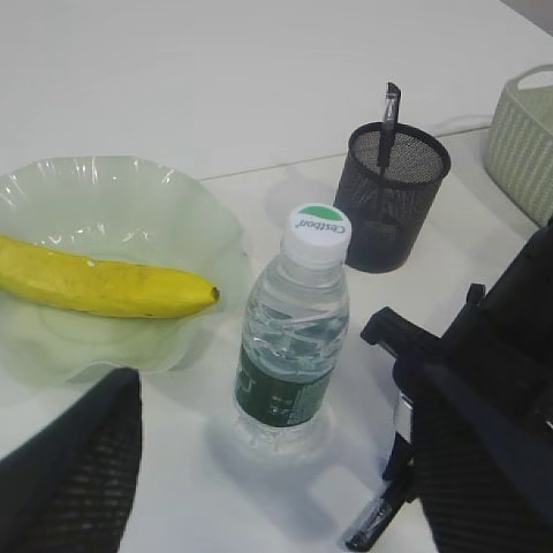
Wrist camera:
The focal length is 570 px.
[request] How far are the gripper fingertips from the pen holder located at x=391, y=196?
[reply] approximately 345 mm
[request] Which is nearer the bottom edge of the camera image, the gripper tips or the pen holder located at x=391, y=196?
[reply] the gripper tips
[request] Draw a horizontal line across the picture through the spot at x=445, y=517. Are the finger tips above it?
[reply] yes
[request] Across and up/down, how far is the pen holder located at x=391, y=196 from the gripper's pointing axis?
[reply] right: 91 mm, then down: 41 mm
